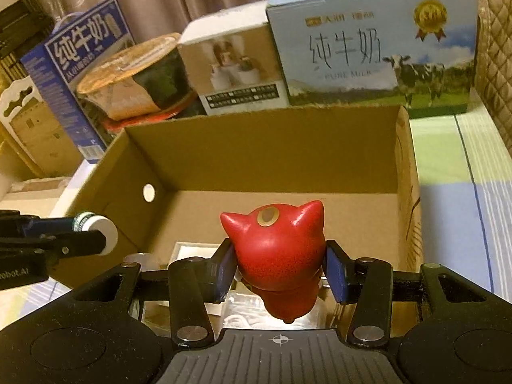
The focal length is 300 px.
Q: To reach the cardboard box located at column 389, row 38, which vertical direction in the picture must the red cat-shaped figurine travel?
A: up
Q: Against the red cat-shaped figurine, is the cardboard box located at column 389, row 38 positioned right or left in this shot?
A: right
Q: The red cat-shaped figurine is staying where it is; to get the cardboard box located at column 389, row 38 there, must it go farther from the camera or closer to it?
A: closer
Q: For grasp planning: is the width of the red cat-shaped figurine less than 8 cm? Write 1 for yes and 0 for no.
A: 1
